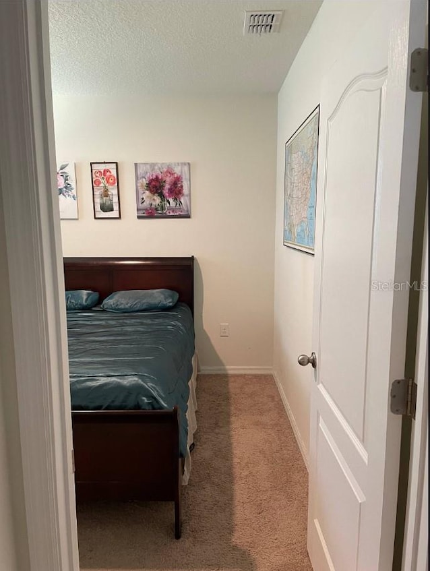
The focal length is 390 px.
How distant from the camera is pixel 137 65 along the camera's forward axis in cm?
149

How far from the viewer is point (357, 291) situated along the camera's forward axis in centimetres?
104

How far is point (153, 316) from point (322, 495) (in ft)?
6.51

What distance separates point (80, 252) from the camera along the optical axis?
3.66m

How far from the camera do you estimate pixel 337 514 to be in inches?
49.6

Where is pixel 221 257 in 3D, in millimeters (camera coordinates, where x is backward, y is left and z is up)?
(-3639, -60, 262)

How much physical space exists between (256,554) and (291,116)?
8.58ft

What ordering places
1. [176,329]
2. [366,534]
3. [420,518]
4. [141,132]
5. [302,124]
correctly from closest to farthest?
1. [420,518]
2. [366,534]
3. [302,124]
4. [176,329]
5. [141,132]

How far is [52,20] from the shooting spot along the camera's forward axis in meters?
0.85

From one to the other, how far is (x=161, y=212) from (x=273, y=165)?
1096 mm

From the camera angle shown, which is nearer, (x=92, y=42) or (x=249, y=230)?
(x=92, y=42)

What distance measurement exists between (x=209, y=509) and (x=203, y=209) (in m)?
2.43

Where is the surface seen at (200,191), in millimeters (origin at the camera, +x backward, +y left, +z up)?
(-3557, 131, 849)

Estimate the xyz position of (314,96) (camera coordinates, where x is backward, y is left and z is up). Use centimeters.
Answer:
(-210, -53, 101)

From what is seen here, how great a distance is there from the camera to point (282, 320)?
327cm

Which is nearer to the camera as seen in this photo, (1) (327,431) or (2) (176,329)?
(1) (327,431)

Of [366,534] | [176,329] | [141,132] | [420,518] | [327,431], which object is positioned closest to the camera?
[420,518]

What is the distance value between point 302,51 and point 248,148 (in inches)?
51.9

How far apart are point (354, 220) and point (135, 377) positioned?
128cm

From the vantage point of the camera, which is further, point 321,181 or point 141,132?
point 141,132

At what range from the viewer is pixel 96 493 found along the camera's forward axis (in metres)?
1.77

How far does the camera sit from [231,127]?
3457 millimetres

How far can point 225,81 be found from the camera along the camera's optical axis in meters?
2.44
